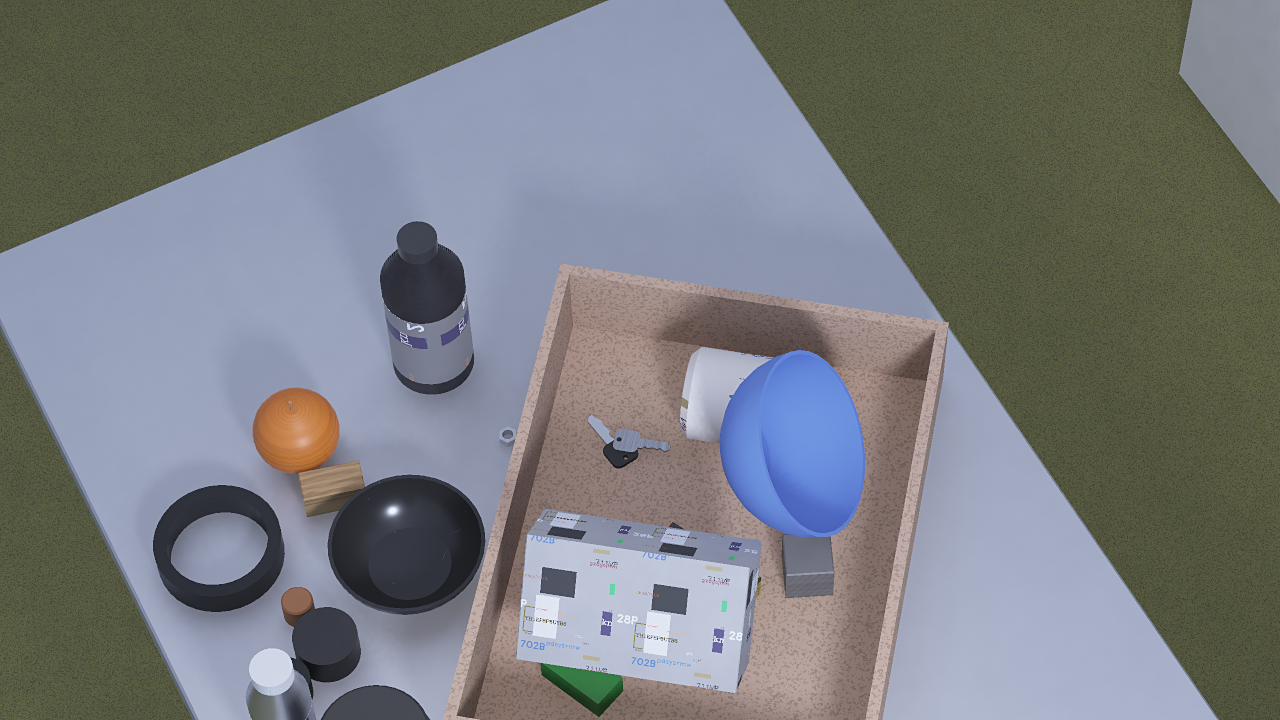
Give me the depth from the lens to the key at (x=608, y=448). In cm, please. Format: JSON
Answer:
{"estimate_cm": 251}
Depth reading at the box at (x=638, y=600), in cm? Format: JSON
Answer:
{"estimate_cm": 232}
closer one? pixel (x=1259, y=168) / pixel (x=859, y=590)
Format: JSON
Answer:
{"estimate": "pixel (x=859, y=590)"}
